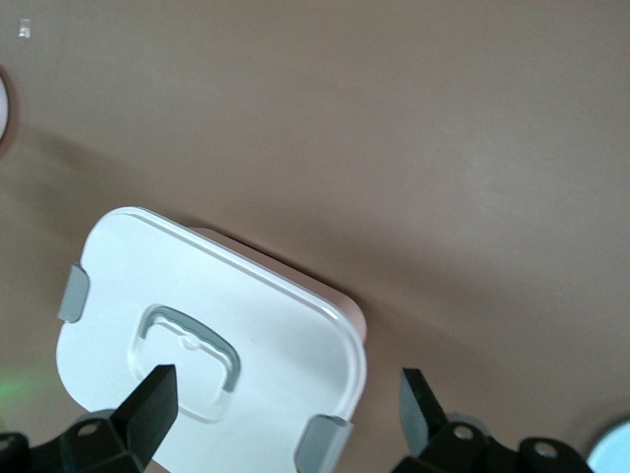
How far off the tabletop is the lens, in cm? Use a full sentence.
The lens's height over the tabletop is 45.9 cm.

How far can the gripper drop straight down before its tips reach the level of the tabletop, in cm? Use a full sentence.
To bring its tips level with the tabletop, the hand must descend 31.1 cm.

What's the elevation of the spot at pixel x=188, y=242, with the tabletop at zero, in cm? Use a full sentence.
The spot at pixel x=188, y=242 is 14.6 cm above the tabletop.

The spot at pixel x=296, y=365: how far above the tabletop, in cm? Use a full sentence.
Relative to the tabletop, the height of the spot at pixel x=296, y=365 is 15.0 cm.

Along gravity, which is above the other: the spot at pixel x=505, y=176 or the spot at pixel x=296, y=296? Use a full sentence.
The one that's higher is the spot at pixel x=296, y=296.

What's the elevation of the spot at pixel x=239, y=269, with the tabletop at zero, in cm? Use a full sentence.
The spot at pixel x=239, y=269 is 14.6 cm above the tabletop.

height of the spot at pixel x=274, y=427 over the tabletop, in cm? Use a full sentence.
Measured up from the tabletop, the spot at pixel x=274, y=427 is at 15.1 cm.

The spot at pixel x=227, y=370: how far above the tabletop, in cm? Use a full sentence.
Relative to the tabletop, the height of the spot at pixel x=227, y=370 is 14.9 cm.

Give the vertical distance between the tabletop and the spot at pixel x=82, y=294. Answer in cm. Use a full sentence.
The spot at pixel x=82, y=294 is 15.6 cm above the tabletop.

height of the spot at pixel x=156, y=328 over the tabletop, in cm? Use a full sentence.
The spot at pixel x=156, y=328 is 15.0 cm above the tabletop.

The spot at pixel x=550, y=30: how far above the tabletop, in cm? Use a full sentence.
The spot at pixel x=550, y=30 is 0.0 cm above the tabletop.

